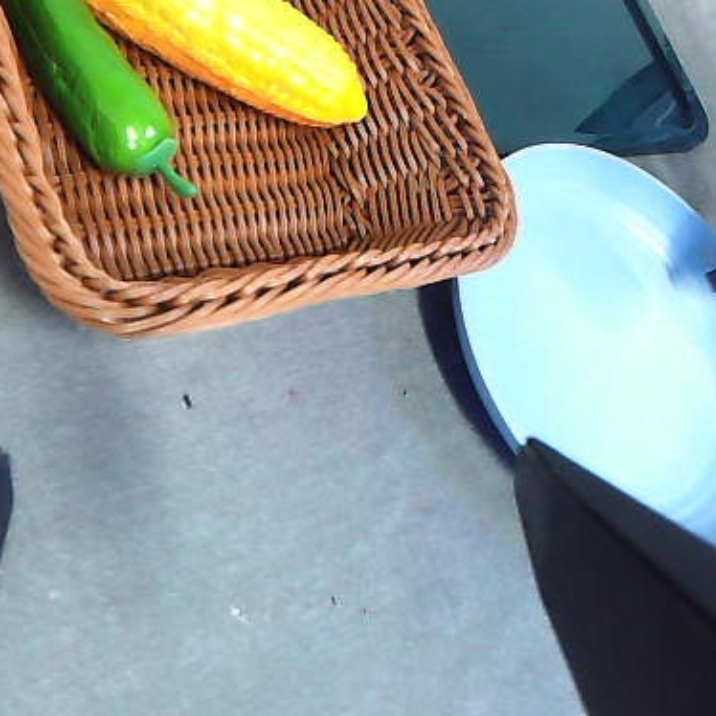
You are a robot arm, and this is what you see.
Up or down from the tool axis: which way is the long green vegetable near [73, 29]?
Up
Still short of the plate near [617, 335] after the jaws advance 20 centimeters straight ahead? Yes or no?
Yes
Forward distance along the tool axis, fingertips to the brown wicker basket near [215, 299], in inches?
5.4 inches
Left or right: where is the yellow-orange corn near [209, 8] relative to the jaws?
Left
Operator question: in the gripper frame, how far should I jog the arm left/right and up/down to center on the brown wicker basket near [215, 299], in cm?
Left: 1.7 centimeters and down: 3.3 centimeters
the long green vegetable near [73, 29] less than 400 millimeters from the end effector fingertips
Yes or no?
Yes
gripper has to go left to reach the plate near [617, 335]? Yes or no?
No
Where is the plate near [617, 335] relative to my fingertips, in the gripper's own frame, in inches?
Right: 6.6 inches, down: 4.4 inches and forward: 10.9 inches
